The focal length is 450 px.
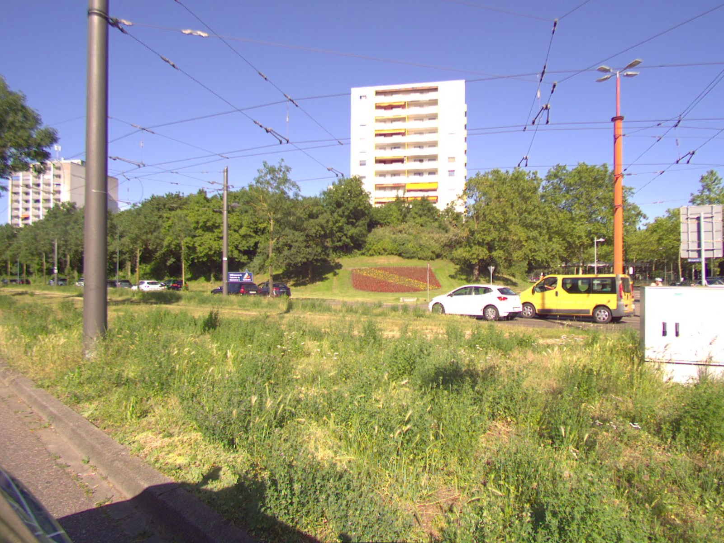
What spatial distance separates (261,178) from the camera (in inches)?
983

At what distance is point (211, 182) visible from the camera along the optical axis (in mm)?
18515

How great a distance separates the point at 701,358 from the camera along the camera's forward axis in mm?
6289

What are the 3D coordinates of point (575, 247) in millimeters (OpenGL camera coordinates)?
(37413, 4156, -77739)

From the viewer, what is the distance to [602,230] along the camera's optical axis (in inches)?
2599

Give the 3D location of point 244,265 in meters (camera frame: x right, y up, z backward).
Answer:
(-14.50, 0.67, -56.34)

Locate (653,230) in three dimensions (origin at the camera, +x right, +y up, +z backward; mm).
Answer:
(43215, 5996, -65661)

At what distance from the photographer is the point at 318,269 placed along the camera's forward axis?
52.0 m

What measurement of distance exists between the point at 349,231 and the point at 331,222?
8.35m

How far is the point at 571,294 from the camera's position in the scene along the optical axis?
18521 millimetres

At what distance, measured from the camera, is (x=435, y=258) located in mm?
53238

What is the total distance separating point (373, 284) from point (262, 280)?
48.0ft

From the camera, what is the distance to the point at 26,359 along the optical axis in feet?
22.6

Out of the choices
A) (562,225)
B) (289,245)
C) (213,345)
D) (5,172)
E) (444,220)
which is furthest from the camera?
(562,225)

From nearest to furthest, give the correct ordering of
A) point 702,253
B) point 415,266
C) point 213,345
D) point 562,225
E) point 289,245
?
point 213,345, point 702,253, point 289,245, point 415,266, point 562,225

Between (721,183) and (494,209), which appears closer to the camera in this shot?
(494,209)

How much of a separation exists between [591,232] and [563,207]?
11872 millimetres

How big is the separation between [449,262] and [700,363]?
4757 centimetres

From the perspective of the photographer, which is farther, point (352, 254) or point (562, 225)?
point (562, 225)

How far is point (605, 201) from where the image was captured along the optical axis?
220 ft

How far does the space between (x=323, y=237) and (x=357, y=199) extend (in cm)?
925

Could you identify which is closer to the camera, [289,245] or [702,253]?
[702,253]

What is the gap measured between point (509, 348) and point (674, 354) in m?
2.62
